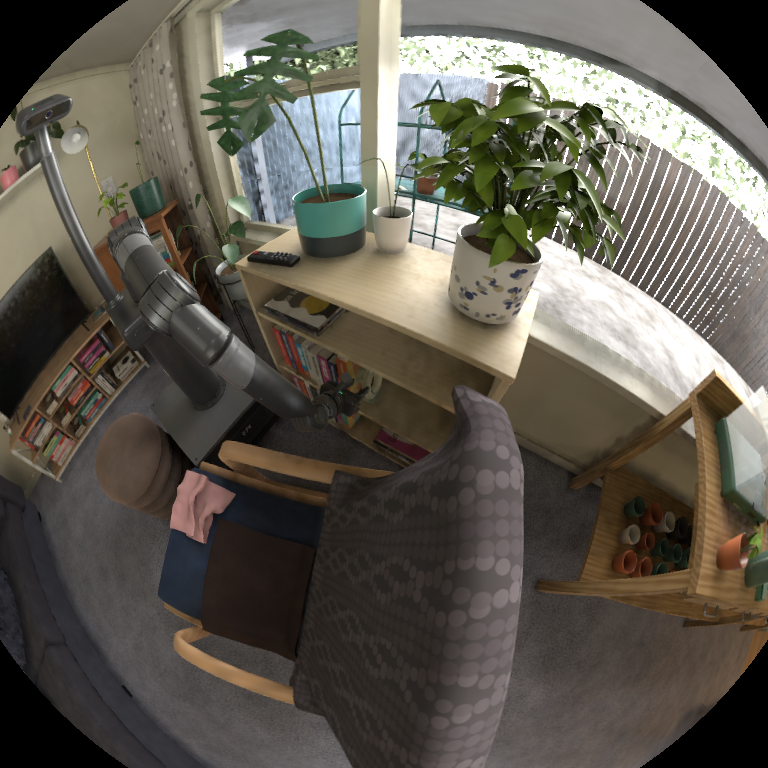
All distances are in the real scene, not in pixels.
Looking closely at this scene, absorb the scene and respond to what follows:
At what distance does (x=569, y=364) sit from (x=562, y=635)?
46.60 inches

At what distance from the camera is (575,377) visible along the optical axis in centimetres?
80.3

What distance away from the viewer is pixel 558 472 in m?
1.137

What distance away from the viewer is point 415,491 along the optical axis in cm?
30.7

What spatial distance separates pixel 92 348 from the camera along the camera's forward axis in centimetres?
101.4

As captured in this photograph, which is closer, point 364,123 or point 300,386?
point 364,123

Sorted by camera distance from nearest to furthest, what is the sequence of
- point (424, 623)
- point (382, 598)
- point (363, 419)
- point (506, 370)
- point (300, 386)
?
point (424, 623)
point (382, 598)
point (506, 370)
point (300, 386)
point (363, 419)

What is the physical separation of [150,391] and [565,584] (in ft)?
7.790

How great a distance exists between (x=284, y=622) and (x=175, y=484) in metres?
0.720

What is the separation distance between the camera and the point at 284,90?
1.009 feet

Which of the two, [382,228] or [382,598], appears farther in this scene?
[382,228]

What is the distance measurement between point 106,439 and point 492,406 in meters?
1.375

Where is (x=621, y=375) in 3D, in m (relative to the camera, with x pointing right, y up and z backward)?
(0.787, 0.028, -0.686)

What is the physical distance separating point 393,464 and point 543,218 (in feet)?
3.493

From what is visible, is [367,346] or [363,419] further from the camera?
[363,419]

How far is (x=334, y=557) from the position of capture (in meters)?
0.514

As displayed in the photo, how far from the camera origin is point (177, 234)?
82.5 cm

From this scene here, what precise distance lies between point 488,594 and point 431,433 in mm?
746

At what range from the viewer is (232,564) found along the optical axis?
0.606 m

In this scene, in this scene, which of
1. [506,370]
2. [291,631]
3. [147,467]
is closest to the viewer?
[506,370]

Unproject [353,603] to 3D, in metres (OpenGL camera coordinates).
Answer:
(-0.048, -0.347, -0.343)

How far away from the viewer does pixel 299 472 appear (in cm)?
67.4

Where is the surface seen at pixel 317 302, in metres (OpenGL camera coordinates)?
(-0.206, 0.252, -0.819)
